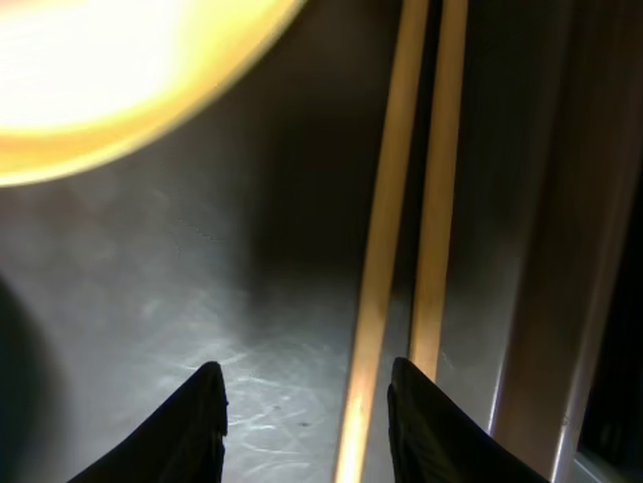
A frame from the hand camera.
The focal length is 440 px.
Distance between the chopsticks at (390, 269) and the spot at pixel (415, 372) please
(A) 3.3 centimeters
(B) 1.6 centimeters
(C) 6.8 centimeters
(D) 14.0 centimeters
A
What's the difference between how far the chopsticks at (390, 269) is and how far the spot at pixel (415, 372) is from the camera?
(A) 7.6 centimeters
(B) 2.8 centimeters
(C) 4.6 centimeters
B
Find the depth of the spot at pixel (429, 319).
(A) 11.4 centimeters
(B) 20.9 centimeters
A
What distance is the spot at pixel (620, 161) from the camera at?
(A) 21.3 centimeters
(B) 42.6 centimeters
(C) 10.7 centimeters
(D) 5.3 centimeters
C
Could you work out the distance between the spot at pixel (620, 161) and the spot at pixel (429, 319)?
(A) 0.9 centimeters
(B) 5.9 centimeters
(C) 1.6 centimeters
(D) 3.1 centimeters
B
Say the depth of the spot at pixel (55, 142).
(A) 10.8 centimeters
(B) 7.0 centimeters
A
